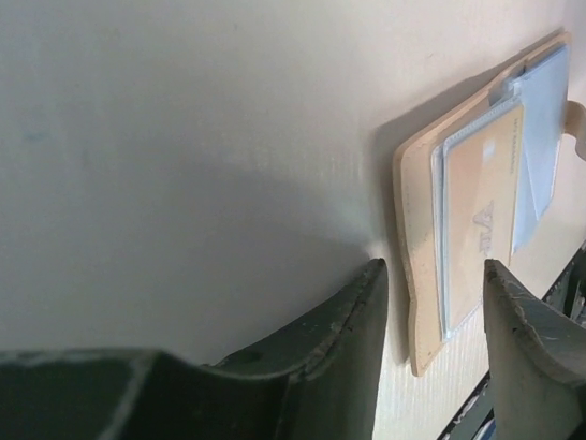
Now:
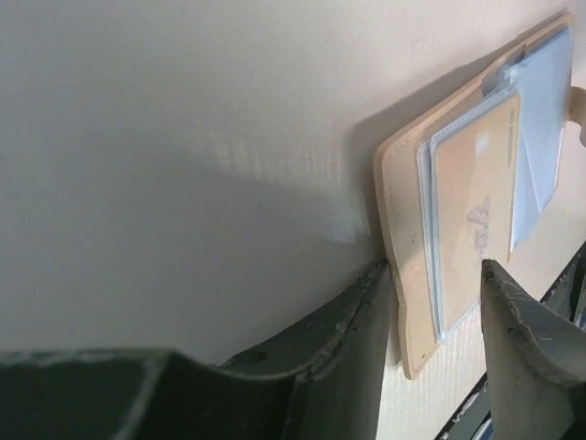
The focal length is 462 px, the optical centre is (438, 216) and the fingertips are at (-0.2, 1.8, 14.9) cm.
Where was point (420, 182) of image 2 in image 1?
[433, 184]
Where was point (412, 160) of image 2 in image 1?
[427, 162]
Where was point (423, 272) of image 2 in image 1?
[432, 270]
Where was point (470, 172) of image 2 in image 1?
[477, 176]
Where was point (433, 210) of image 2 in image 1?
[443, 211]
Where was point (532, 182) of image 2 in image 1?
[532, 190]
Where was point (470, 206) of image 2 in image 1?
[476, 209]
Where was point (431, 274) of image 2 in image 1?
[439, 273]
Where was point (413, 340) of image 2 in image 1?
[422, 337]
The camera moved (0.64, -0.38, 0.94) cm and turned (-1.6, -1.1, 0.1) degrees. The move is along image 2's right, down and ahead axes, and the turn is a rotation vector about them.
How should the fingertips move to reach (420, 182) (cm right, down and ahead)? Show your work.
Same point in image 1: (433, 184)
Lens distortion: small
Without the rotation = (433, 184) rotated by (1.6, 1.1, -0.1) degrees = (442, 171)
Shift in x = 442 - 420 = 22 px
Pixels from centre = 442 - 438 = 4 px
Depth = (focal length · move right - pixels from centre · move ahead) / shift = (462 · 0.64 - 4 · 0.94) / 22 = (295.68 - 3.76) / 22 = 291.92 / 22 = 13.3 cm
Right of the camera = (x - centre x) · depth / focal length = (420 - 438) · 13.3 / 462 = -0.5 cm
Down from the camera = (y - centre y) · depth / focal length = (182 - 216) · 13.3 / 462 = -1.0 cm
From the fingertips = (right, down, depth) - fingertips = (-0.5, -1.0, 13.3) - (-0.2, 1.8, 14.9) = (-0.3, -2.8, -1.6) cm
Between the fingers? no
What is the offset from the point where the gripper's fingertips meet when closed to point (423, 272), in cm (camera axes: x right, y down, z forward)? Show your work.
Same point in image 1: (432, 270)
Lens distortion: small
Without the rotation = (432, 270) rotated by (1.6, 1.1, -0.1) degrees = (441, 257)
Shift in x = 441 - 423 = 18 px
Pixels from centre = 441 - 438 = 3 px
Depth = (focal length · move right - pixels from centre · move ahead) / shift = (462 · 0.64 - 3 · 0.94) / 18 = (295.68 - 2.82) / 18 = 292.86 / 18 = 16.3 cm
Right of the camera = (x - centre x) · depth / focal length = (423 - 438) · 16.3 / 462 = -0.5 cm
Down from the camera = (y - centre y) · depth / focal length = (272 - 216) · 16.3 / 462 = 2.0 cm
From the fingertips = (right, down, depth) - fingertips = (-0.5, 2.0, 16.3) - (-0.2, 1.8, 14.9) = (-0.3, 0.2, 1.4) cm
Between the fingers? maybe
